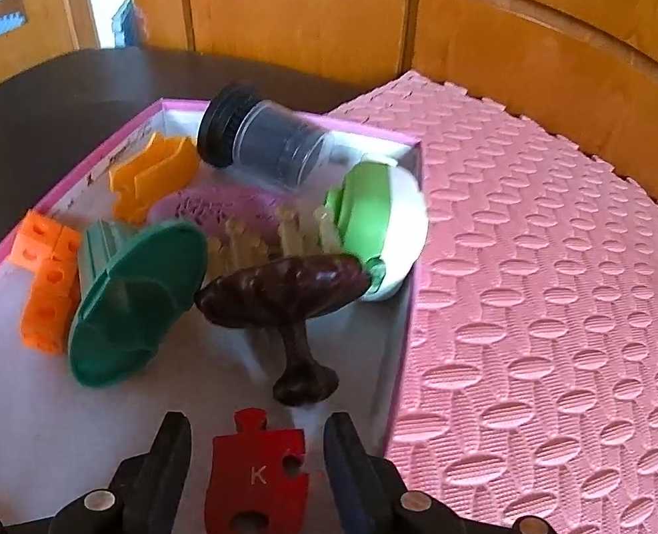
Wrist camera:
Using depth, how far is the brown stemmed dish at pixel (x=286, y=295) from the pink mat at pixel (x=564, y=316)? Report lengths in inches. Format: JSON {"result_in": 6.7}
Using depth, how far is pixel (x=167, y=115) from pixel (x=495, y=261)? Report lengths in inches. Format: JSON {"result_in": 9.4}
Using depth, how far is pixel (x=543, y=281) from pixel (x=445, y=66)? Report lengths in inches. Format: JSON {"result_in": 12.3}
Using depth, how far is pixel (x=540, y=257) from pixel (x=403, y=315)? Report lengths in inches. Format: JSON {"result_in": 5.2}
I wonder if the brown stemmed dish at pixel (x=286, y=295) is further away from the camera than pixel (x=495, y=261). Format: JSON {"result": false}
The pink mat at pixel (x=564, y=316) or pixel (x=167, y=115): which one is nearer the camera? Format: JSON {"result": "pink mat at pixel (x=564, y=316)"}
